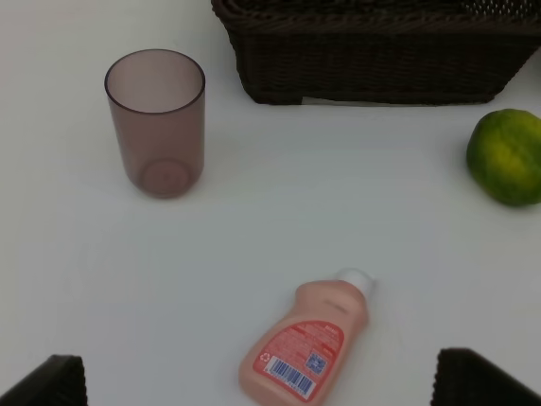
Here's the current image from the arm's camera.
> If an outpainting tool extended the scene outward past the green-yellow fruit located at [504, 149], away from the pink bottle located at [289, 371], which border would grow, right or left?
right
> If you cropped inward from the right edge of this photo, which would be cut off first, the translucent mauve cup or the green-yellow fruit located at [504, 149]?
the green-yellow fruit
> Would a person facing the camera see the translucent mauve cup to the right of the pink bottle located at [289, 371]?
yes
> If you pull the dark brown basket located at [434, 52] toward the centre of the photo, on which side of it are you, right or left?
left
